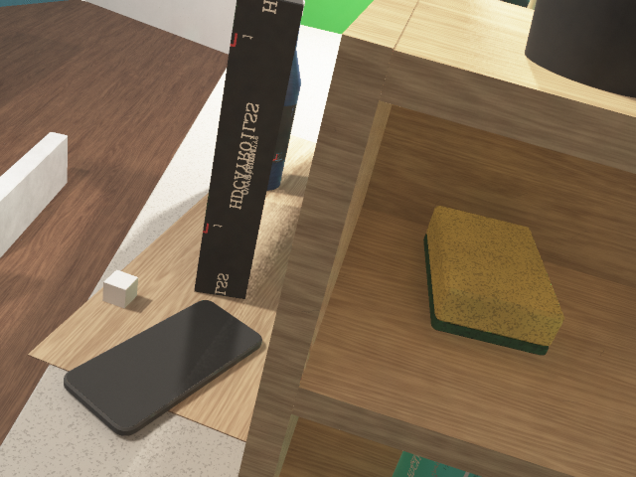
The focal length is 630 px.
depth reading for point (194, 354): 51 cm
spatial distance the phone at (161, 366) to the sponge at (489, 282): 28 cm
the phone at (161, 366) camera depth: 49 cm
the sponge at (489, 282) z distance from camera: 34 cm
